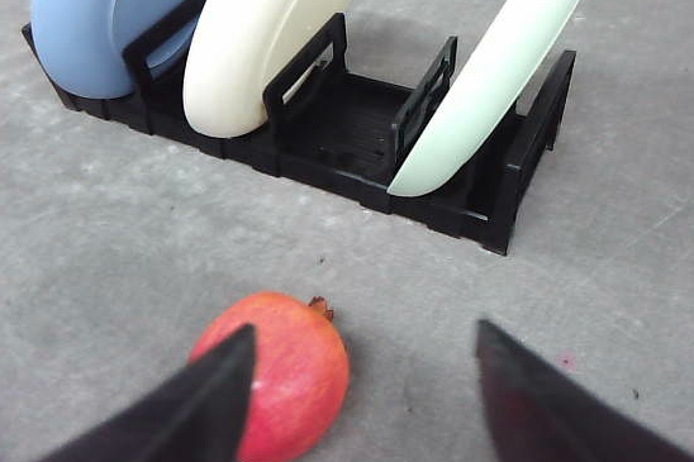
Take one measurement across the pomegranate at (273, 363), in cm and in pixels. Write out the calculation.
Actual size ~ 7.6 cm
Edge pixels: (242, 299), (313, 444)
Apparent size = sqrt((313 - 242)**2 + (444 - 299)**2) = 161 px
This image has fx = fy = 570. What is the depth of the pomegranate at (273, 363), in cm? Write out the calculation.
Distance = focal length * actual size / apparent size = 570 * 7.6 / 161 = 26.9 cm
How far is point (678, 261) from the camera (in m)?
0.35
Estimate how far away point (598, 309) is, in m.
0.33
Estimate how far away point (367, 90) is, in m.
0.46
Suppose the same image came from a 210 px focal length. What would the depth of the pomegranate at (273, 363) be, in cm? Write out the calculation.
Distance = focal length * actual size / apparent size = 210 * 7.6 / 161 = 9.9 cm
